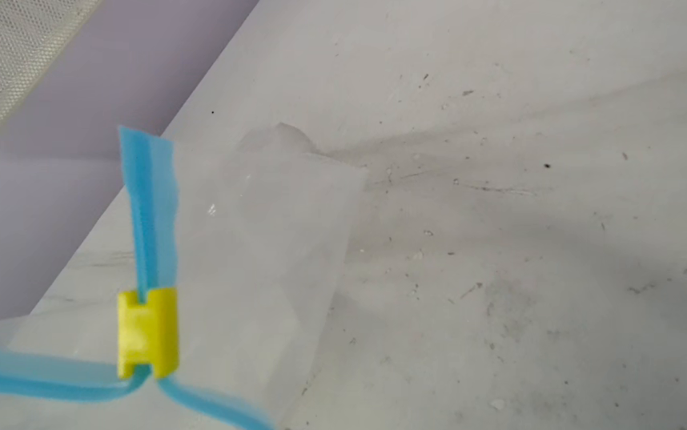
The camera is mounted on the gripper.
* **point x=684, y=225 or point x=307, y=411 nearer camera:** point x=684, y=225
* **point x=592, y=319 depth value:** 19 cm
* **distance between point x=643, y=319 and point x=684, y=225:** 3 cm
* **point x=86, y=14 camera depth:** 38 cm
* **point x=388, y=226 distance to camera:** 27 cm
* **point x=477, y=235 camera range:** 24 cm
